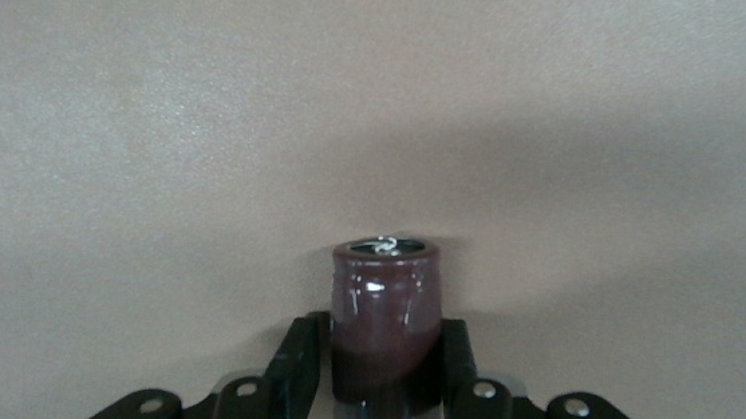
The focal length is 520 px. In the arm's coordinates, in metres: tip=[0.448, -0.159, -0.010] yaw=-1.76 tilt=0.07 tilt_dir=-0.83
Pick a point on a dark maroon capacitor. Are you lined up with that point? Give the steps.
Dark maroon capacitor: pixel (386, 305)
Spot straight below the gripper: (377, 366)
Error right in the picture ≈ 0.003 m
Error up in the picture ≈ 0.027 m
Picture right, in the arm's axes = (cos(yaw), sin(yaw)) = (cos(-1.76), sin(-1.76)) = (-0.188, -0.982)
Picture up, in the arm's axes = (-sin(yaw), cos(yaw)) = (0.982, -0.188)
Move = error right * picture right + error up * picture up = 0.003 * (-0.188, -0.982) + 0.027 * (0.982, -0.188) = (0.026, -0.008) m
New position = tip + move = (0.448, -0.159) + (0.026, -0.008) = (0.474, -0.167) m
Length of the move = sqrt(0.026^2 + (-0.008)^2) = 0.027 m
Lined up (within 0.02 m)? 0.027 >= 0.02, so no
